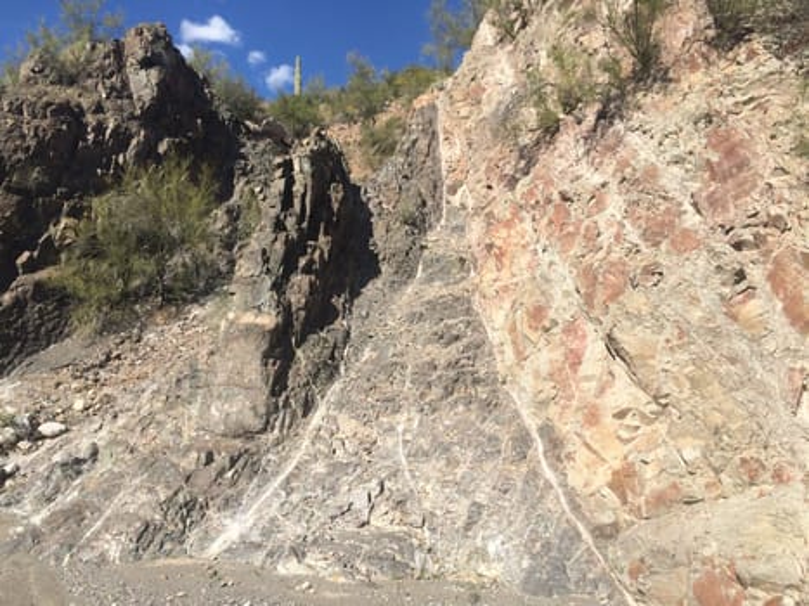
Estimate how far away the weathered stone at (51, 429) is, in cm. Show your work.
Opposite edges: (36, 431), (67, 427)
Actual size ≈ 36.1 cm
Size in the image = √((67 - 36)² + (431 - 427)²) = 31 px
Focal length ≈ 600 px
Distance from the camera = focal length · actual size / size in the image = 600 · 36.1 / 31 = 698.7 cm
